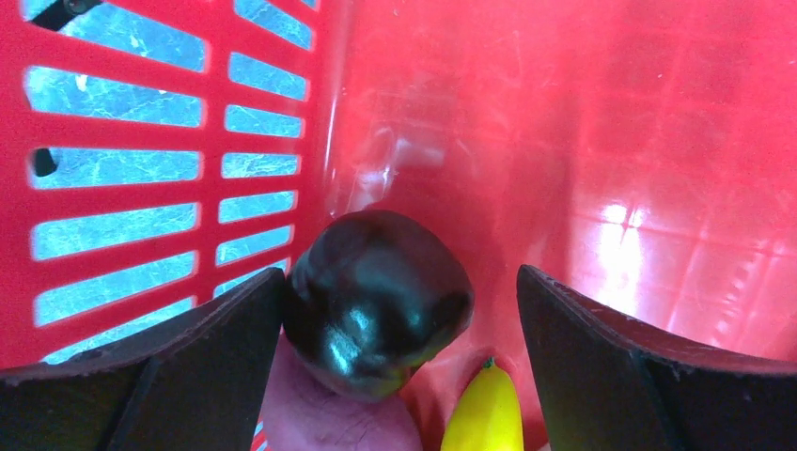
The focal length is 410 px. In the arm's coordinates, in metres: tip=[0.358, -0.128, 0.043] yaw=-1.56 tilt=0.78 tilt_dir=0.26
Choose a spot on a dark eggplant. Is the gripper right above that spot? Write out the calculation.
Dark eggplant: at (377, 307)
Where the gripper would land: (399, 277)
Error right in the image ≈ 0.001 m
Error up in the image ≈ -0.001 m
Image right, in the arm's axes = (cos(yaw), sin(yaw)) = (cos(-1.56), sin(-1.56)) = (0.011, -1.000)
Image up, in the arm's axes = (-sin(yaw), cos(yaw)) = (1.000, 0.011)
Move = error right × image right + error up × image up = 0.001 × (0.011, -1.000) + (-0.001) × (1.000, 0.011) = (-0.001, -0.001) m
Goal = tip + move = (0.358, -0.128) + (-0.001, -0.001) = (0.357, -0.129) m
Length of the move = √((-0.001)² + (-0.001)²) = 0.001 m
Lined up (within 0.02 m)? 0.001 < 0.02, so yes
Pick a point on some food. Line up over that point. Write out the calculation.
Food: at (485, 423)
Where the gripper would land: (399, 277)
Error right in the image ≈ 0.032 m
Error up in the image ≈ -0.054 m
Image right, in the arm's axes = (cos(yaw), sin(yaw)) = (cos(-1.56), sin(-1.56)) = (0.011, -1.000)
Image up, in the arm's axes = (-sin(yaw), cos(yaw)) = (1.000, 0.011)
Move = error right × image right + error up × image up = 0.032 × (0.011, -1.000) + (-0.054) × (1.000, 0.011) = (-0.054, -0.033) m
Goal = tip + move = (0.358, -0.128) + (-0.054, -0.033) = (0.304, -0.161) m
Length of the move = √((-0.054)² + (-0.033)²) = 0.063 m
Lined up before the move (within 0.02 m)? 0.063 ≥ 0.02, so no
